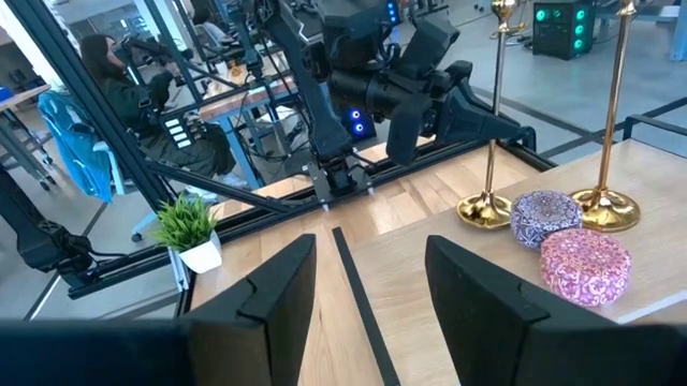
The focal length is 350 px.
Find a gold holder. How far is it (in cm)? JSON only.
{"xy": [612, 212], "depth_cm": 34.8}
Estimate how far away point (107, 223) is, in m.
3.029
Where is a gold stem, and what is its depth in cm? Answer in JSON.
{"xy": [616, 80], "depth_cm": 29.0}
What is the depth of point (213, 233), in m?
0.697
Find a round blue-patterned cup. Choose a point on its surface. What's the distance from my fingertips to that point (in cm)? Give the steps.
Where the fingertips would meet: at (375, 249), depth ≈ 10.9 cm
Round blue-patterned cup: at (544, 212), depth ≈ 33.5 cm
Ahead = object depth - fingertip depth = 33.5 - 10.9 = 22.6 cm
Right of the fingertips ≈ 18.5 cm
Down from the fingertips ≈ 0.3 cm
Total distance = sqrt(ahead^2 + right^2 + down^2) = sqrt(22.6^2 + 18.5^2 + 0.3^2) = 29.2 cm
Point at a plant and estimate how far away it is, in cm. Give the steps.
Pixel: (187, 228)
Edge pixels: (160, 211), (209, 236)
Apparent span = sqrt((209 - 160)^2 + (236 - 211)^2) = 55 px
Physical span ≈ 9.9 cm
Distance = focal length * physical span / apparent span = 350 * 9.9 / 55 = 63.0 cm
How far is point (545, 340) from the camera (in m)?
0.054
